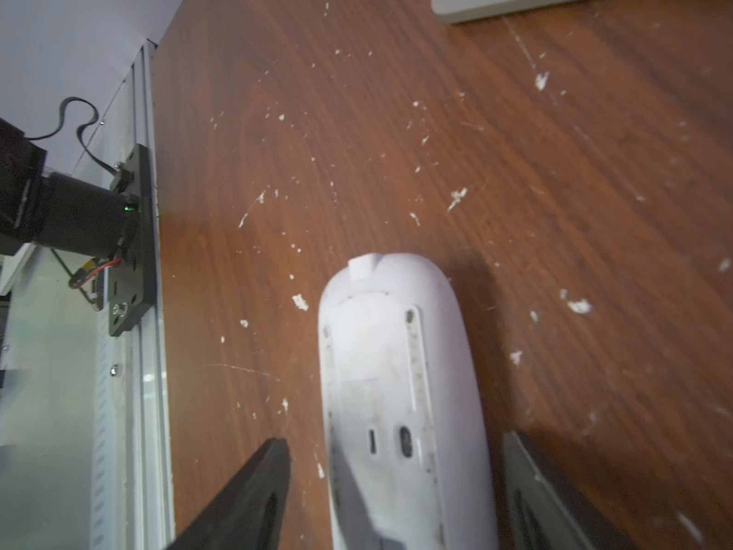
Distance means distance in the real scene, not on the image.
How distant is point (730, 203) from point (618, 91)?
0.044 m

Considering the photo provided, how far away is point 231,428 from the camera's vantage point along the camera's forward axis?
18.0cm

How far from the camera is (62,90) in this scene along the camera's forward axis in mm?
509

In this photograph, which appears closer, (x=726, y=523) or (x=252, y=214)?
(x=726, y=523)

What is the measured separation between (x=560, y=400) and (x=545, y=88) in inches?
3.87

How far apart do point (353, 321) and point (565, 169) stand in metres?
0.083

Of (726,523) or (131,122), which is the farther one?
(131,122)

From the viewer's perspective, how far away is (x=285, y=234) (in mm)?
184

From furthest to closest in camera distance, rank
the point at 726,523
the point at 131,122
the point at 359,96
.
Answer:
1. the point at 131,122
2. the point at 359,96
3. the point at 726,523

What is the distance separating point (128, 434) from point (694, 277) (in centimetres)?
36.6

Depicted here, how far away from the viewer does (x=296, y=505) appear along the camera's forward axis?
0.139 meters

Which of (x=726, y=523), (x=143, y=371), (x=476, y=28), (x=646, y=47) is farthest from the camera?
(x=143, y=371)

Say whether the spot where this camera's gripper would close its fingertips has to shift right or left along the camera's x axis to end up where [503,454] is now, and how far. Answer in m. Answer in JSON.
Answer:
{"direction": "right", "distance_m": 0.037}

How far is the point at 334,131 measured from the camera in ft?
0.570

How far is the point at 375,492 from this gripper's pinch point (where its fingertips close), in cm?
1.1

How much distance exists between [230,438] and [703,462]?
0.646 feet

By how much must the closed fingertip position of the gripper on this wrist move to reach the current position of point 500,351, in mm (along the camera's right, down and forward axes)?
(39, -27, 5)

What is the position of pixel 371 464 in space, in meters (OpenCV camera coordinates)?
(0.002, 0.051, 0.089)

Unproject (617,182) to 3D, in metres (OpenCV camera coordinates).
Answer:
(0.075, -0.026, 0.088)

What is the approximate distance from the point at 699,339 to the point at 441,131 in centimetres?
10.5

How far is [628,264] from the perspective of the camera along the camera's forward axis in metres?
0.083

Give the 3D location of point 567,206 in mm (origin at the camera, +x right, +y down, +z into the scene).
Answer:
(64, -20, 95)

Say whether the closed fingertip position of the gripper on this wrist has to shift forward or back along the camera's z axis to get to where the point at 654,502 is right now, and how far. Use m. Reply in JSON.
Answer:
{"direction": "back", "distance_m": 0.023}

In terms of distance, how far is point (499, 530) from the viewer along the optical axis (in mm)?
90

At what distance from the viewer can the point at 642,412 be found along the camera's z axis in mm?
76

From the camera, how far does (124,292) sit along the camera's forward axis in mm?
303

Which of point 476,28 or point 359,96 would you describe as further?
point 359,96
